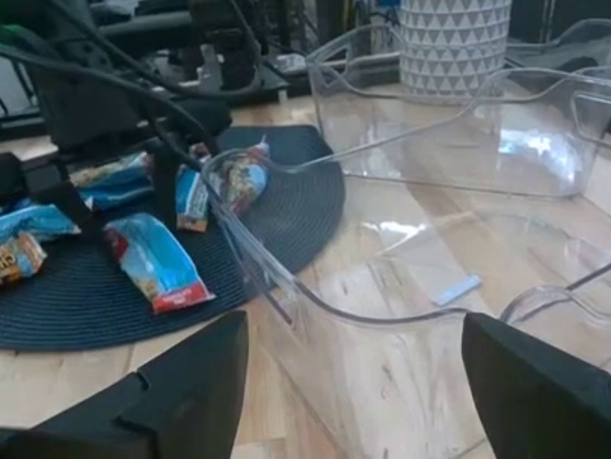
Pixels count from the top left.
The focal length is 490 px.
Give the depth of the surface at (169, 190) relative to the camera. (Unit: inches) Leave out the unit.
14.8

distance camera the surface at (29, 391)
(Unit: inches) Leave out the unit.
11.1

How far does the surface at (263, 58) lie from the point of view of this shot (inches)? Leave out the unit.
28.3

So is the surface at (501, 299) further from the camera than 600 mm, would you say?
No.

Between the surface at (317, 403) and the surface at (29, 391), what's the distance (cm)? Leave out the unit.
17.1

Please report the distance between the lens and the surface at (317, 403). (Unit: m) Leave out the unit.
0.253

